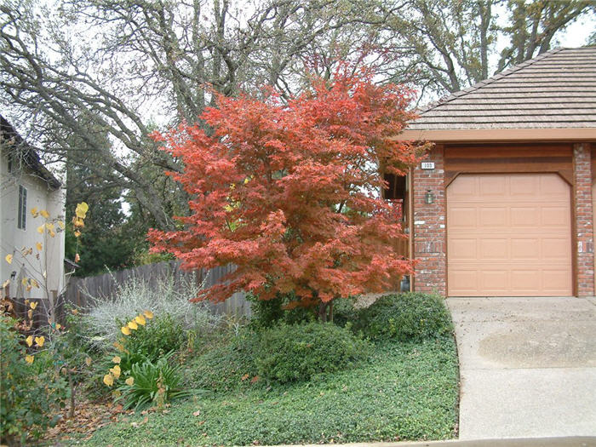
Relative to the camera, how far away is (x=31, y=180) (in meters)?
18.2

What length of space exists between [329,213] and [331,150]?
86cm

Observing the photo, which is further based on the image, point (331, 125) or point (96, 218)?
point (96, 218)

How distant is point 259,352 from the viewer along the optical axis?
7.19 m

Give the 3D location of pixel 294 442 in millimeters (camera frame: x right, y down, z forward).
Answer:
(-37, 2120, 5273)

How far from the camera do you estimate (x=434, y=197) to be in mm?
10430

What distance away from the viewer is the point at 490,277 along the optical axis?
10.5 m

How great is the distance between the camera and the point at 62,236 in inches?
919

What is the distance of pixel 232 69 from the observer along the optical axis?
14.0m

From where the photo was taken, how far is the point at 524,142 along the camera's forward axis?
1035cm

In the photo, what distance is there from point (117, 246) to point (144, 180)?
2099 cm

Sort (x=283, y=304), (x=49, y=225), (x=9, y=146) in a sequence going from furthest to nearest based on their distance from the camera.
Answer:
(x=9, y=146), (x=283, y=304), (x=49, y=225)

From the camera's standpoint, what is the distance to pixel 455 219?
10.6 metres

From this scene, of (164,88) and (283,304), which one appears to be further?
(164,88)

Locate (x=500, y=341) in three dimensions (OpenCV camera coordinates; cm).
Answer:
(282, 165, 758)

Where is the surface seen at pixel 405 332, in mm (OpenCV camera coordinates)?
(1512, 1530, 7641)

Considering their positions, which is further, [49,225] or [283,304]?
[283,304]

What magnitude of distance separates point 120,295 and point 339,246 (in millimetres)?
5447

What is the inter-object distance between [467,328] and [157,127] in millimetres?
13115

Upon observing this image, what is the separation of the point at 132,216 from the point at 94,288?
2271 centimetres

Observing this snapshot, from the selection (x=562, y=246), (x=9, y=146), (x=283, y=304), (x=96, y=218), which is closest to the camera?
(x=283, y=304)

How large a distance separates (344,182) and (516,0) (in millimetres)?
16330

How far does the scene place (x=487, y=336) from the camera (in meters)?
7.82
